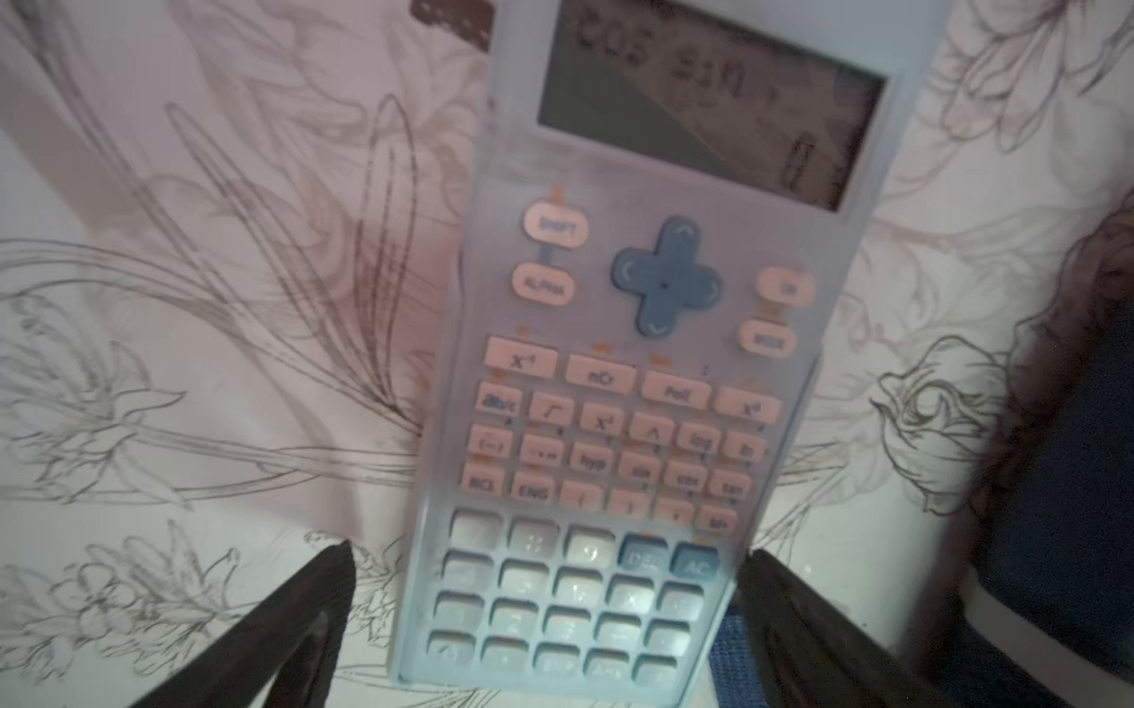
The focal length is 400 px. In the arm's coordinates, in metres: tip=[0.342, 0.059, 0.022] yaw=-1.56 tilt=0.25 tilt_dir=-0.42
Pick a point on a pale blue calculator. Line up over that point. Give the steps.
Pale blue calculator: pixel (644, 399)
Spot straight below the gripper: (549, 570)
Error right in the picture ≈ 0.019 m
Error up in the picture ≈ 0.043 m
Picture right, in the arm's axes = (cos(yaw), sin(yaw)) = (cos(-1.56), sin(-1.56)) = (0.011, -1.000)
Picture up, in the arm's axes = (-sin(yaw), cos(yaw)) = (1.000, 0.011)
Move = error right × picture right + error up × picture up = 0.019 × (0.011, -1.000) + 0.043 × (1.000, 0.011) = (0.043, -0.019) m
Target = tip + move = (0.342, 0.059) + (0.043, -0.019) = (0.385, 0.040) m
Length of the move = √(0.043² + (-0.019)²) = 0.047 m
Lined up before the move (within 0.02 m)? 0.047 ≥ 0.02, so no
